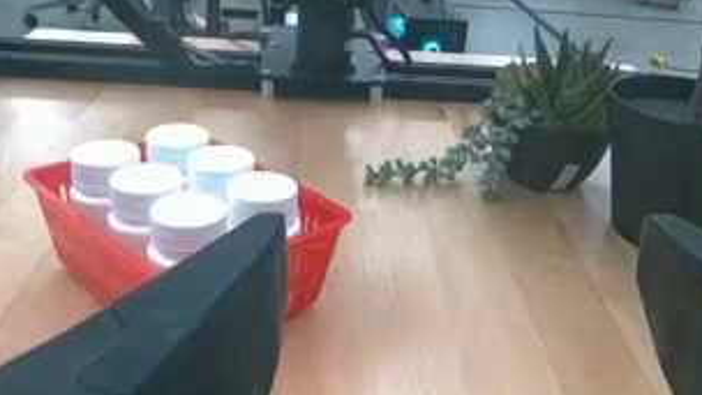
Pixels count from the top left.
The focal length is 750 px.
Operator: In terms of distance from the camera, does pixel <379, 169> exceed pixel <680, 24>?
Robot: No.
Operator: In this image, which is closer: pixel <319, 123> or pixel <204, 142>?
Robot: Pixel <204, 142>.
Operator: Could you check which is nearer to the camera, pixel <239, 303> or pixel <606, 232>?
Robot: Pixel <239, 303>.
